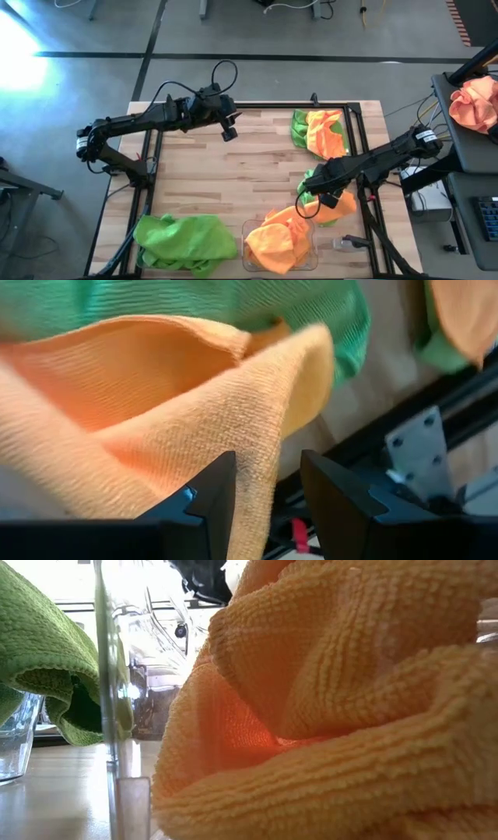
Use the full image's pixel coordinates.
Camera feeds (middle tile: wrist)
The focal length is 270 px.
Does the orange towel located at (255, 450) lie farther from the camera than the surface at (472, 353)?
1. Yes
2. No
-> 2
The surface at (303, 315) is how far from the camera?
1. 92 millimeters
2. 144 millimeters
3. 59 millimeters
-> 2
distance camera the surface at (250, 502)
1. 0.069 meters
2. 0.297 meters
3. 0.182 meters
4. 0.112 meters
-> 4
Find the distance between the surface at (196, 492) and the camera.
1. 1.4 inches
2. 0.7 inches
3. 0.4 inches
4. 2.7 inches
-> 4
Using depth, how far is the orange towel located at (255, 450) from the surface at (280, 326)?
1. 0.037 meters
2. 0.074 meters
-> 2
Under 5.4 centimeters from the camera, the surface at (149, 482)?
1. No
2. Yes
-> 1
